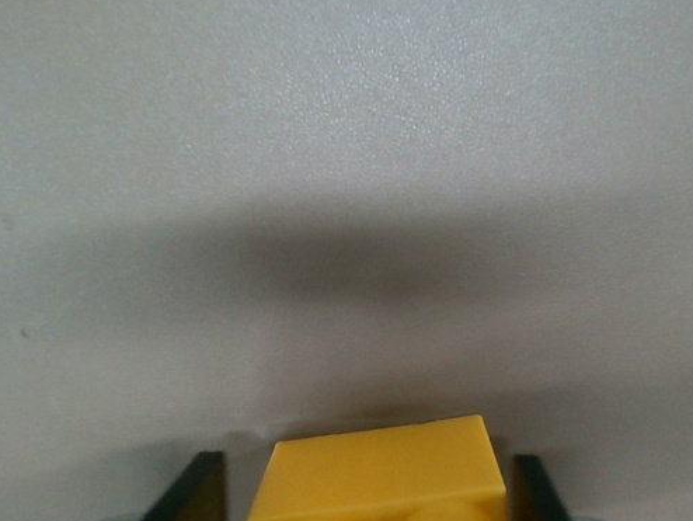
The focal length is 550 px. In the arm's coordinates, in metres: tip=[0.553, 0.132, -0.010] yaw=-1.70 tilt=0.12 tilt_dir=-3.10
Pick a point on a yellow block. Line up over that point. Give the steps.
Yellow block: pixel (386, 511)
Spot straight below the gripper: (370, 471)
Offset right in the picture ≈ 0.005 m
Offset up in the picture ≈ 0.014 m (measured in the arm's xy plane; from this camera angle, the point appears below the landing spot)
Picture right, in the arm's axes = (cos(yaw), sin(yaw)) = (cos(-1.70), sin(-1.70)) = (-0.129, -0.992)
Picture up, in the arm's axes = (-sin(yaw), cos(yaw)) = (0.992, -0.129)
Move = offset right × picture right + offset up × picture up = 0.005 × (-0.129, -0.992) + 0.014 × (0.992, -0.129) = (0.013, -0.007) m
Target = tip + move = (0.553, 0.132) + (0.013, -0.007) = (0.566, 0.125) m
Distance to move = √(0.013² + (-0.007)²) = 0.015 m
Lined up to begin with (within 0.02 m)? 0.015 < 0.02, so yes
